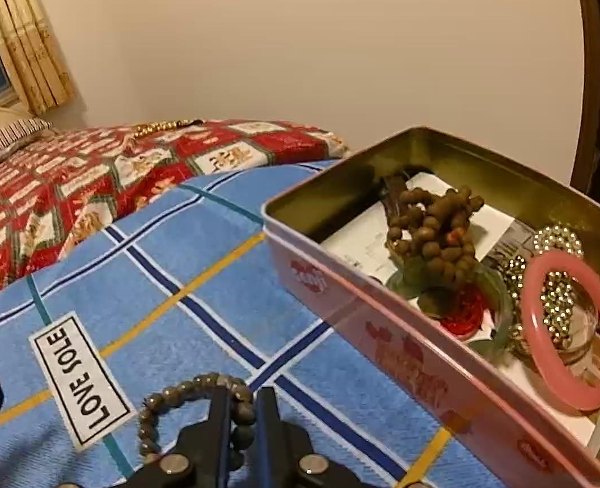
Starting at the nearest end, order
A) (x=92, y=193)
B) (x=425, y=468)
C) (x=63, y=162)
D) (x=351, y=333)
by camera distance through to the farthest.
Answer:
(x=425, y=468), (x=351, y=333), (x=92, y=193), (x=63, y=162)

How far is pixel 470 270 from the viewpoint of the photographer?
0.152 m

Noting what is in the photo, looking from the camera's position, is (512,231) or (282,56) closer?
(512,231)

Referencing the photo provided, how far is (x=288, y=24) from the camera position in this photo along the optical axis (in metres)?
1.218

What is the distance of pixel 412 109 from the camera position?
1.180 m

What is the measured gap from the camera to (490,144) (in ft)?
3.483

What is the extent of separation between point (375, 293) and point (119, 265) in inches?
7.19

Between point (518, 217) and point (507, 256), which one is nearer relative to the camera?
point (507, 256)

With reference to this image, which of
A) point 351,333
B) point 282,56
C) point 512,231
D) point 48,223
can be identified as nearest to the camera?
point 351,333

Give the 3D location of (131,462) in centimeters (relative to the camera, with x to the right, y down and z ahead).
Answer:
(-7.1, 9.3, 11.5)

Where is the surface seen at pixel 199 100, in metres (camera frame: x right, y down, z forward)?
(-0.512, -0.814, 1.753)

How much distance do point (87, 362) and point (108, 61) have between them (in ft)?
7.605

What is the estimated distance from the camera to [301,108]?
145.6cm

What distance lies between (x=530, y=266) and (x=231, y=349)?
6.06 inches

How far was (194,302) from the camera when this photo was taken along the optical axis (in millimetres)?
191

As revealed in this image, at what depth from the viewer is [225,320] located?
179 millimetres

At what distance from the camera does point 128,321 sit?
18.4cm

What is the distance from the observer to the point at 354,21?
1079mm

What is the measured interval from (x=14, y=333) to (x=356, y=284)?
216 millimetres

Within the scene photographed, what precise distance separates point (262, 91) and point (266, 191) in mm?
1413

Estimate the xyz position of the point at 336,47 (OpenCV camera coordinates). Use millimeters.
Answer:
(167, -760, 1189)

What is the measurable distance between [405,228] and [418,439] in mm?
99

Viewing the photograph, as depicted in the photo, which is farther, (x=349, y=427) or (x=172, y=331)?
(x=172, y=331)
